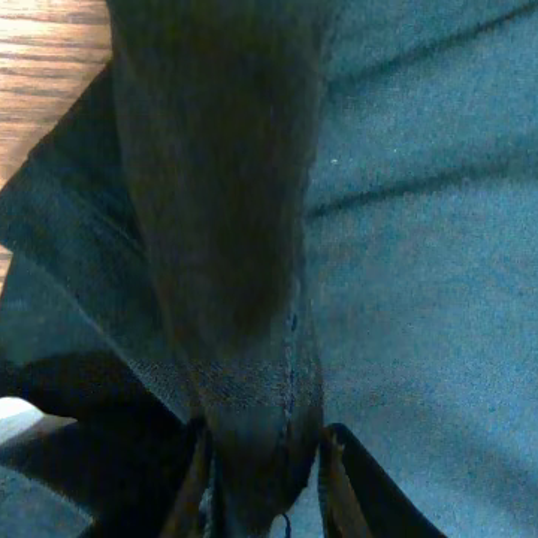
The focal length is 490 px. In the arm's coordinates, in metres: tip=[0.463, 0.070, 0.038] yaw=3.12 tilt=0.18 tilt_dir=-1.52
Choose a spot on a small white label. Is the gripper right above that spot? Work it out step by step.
Small white label: at (6, 420)
Where the gripper would land: (271, 349)
Gap right in the picture ≈ -0.072 m
Gap up in the picture ≈ -0.018 m
Picture right, in the arm's axes = (cos(yaw), sin(yaw)) = (cos(3.12), sin(3.12)) = (-1.000, 0.022)
Picture up, in the arm's axes = (-sin(yaw), cos(yaw)) = (-0.022, -1.000)
Move = gap right × picture right + gap up × picture up = -0.072 × (-1.000, 0.022) + (-0.018) × (-0.022, -1.000) = (0.072, 0.016) m
New position = tip + move = (0.463, 0.070) + (0.072, 0.016) = (0.535, 0.086) m
Distance to move = √(0.072² + 0.016²) = 0.074 m
Lined up (within 0.02 m)? 0.074 ≥ 0.02, so no
